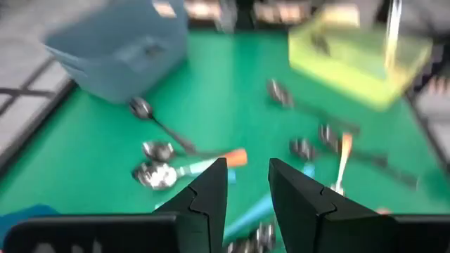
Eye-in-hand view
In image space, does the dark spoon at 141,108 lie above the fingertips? yes
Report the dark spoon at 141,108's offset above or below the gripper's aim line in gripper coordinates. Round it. 6 centimeters down
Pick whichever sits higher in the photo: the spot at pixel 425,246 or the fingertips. the fingertips
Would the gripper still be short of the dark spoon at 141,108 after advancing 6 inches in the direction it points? yes
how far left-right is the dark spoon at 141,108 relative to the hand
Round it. 18 centimeters left
